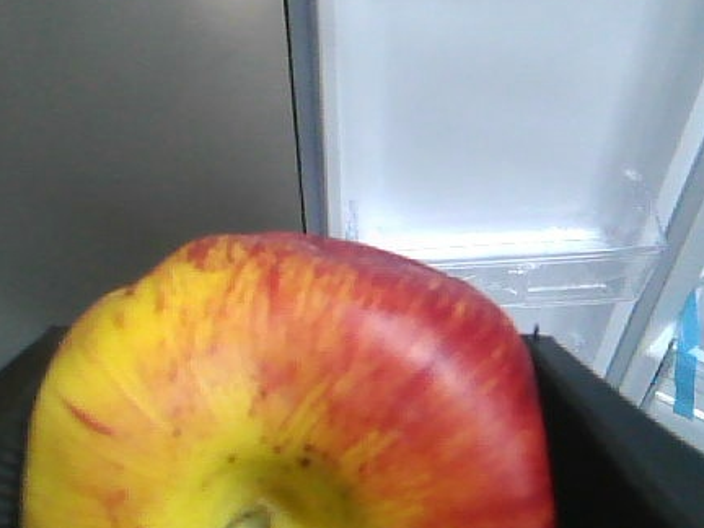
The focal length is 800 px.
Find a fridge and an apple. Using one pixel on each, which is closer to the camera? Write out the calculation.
Fridge: at (558, 33), depth ≈ 64.4 cm
Apple: at (294, 418), depth ≈ 8.8 cm
Compare the depths: 8.8 < 64.4
Closer: apple
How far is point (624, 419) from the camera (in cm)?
9.0
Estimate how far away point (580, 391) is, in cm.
9.6
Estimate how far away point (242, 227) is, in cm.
178.1
